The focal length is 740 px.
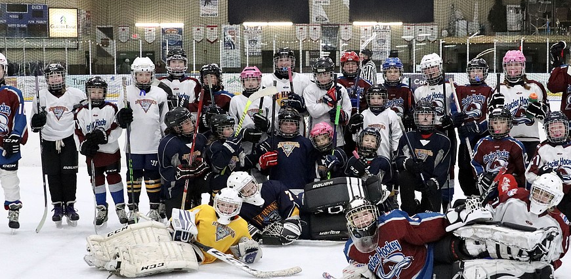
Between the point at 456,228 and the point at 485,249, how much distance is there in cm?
16

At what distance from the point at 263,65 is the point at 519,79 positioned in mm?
5625

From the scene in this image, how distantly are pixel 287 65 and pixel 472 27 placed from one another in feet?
20.9

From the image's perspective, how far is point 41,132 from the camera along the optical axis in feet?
16.4

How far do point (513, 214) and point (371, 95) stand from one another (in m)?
1.68

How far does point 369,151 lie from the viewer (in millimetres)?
4707

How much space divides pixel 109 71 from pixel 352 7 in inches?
161

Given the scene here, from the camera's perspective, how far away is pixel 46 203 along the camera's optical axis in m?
5.03

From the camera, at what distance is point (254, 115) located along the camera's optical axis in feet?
16.0

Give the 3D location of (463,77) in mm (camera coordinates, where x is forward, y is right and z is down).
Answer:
(9217, 2226, -782)

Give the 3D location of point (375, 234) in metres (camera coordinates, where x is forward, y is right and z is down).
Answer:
(3.11, 0.38, 0.40)

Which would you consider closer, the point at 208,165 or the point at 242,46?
the point at 208,165

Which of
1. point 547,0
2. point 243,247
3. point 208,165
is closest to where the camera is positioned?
point 243,247

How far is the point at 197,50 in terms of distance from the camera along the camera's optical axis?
34.3 ft

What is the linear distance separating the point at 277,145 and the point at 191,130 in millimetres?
560

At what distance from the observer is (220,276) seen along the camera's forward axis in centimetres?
359

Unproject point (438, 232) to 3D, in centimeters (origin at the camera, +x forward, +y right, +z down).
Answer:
(311, 65, 40)

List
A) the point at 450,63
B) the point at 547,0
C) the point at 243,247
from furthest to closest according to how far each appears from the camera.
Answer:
the point at 547,0 > the point at 450,63 > the point at 243,247

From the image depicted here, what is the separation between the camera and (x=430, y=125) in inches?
190

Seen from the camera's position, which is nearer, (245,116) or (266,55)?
(245,116)

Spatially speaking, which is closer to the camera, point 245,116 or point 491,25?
point 245,116

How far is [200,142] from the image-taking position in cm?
482

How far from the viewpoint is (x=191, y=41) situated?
10.8 m
